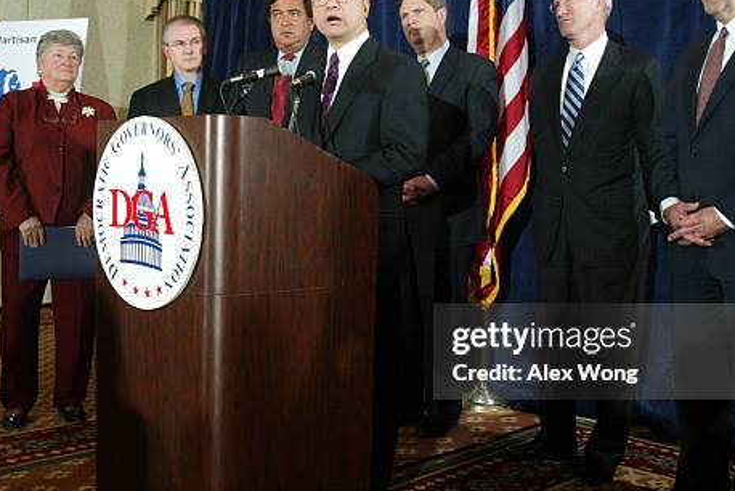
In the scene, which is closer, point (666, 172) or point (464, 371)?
point (666, 172)

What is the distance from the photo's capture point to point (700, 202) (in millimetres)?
2425

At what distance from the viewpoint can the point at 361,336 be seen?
6.77ft

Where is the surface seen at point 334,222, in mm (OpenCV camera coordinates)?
(-75, -53, 1929)

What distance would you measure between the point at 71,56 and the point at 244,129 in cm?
188

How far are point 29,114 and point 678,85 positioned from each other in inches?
92.1

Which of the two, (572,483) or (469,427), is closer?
(572,483)

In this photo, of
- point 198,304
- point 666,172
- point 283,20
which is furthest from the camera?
point 283,20

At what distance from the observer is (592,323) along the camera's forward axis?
10.3 feet

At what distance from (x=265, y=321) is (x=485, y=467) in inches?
55.7

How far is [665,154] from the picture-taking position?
8.54ft

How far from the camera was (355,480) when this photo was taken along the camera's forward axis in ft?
6.79

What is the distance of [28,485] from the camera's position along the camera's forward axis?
2569 mm

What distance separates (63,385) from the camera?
3.37m

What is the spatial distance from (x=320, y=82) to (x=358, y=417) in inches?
38.8

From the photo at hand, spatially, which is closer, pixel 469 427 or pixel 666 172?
pixel 666 172

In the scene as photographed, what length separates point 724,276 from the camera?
7.67ft

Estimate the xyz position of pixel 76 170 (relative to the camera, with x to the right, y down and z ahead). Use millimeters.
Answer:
(-1151, -295, 3346)

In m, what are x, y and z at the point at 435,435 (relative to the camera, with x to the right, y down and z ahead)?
(0.26, 0.74, 3.33)

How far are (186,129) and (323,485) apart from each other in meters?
0.86

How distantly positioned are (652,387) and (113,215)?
250 cm

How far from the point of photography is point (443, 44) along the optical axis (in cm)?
363

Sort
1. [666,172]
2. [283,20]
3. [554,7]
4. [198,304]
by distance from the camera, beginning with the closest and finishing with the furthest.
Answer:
1. [198,304]
2. [666,172]
3. [554,7]
4. [283,20]
